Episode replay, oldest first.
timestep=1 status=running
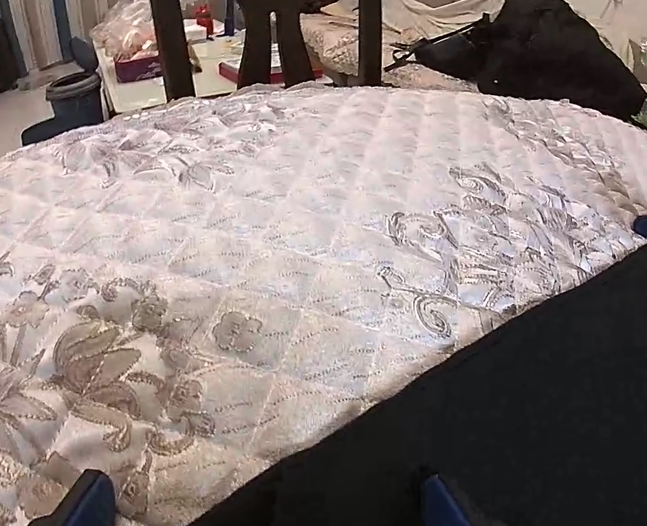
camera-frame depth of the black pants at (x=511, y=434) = 4.5 inches
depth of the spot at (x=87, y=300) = 5.5 inches
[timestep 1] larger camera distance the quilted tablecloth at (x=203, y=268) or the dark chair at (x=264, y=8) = The dark chair
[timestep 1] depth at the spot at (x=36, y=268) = 5.8 inches
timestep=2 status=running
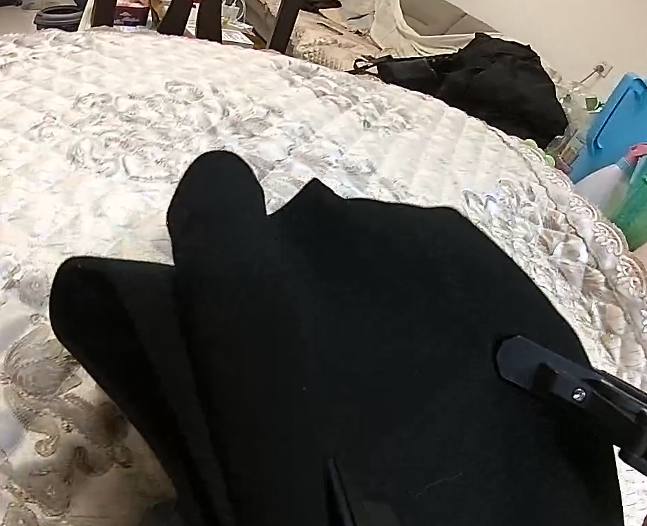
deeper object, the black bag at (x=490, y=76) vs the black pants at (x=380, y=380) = The black bag
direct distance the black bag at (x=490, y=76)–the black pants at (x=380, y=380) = 52.6 inches
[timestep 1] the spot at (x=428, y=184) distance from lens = 9.0 inches
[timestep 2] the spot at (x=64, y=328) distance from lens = 4.0 inches
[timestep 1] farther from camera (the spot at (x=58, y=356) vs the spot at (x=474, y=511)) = The spot at (x=58, y=356)
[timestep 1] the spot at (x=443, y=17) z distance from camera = 75.7 inches
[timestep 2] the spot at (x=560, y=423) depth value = 7.4 inches
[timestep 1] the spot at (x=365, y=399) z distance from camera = 4.9 inches
